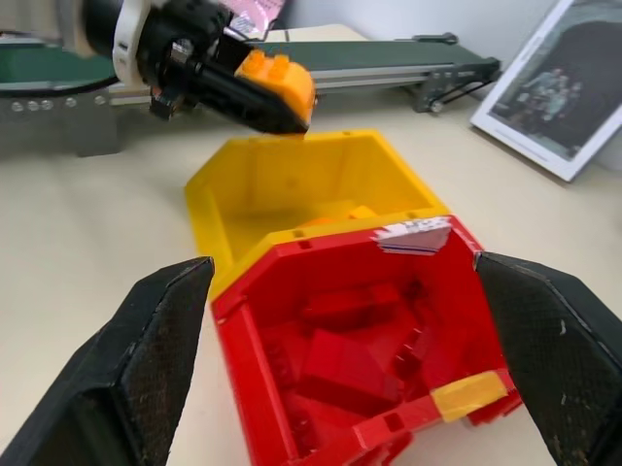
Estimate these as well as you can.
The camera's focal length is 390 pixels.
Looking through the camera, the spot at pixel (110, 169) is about 375 mm away.
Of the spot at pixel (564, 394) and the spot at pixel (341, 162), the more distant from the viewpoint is the spot at pixel (341, 162).
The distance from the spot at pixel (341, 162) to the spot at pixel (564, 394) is 293 mm.
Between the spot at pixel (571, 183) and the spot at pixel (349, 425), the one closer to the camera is the spot at pixel (349, 425).
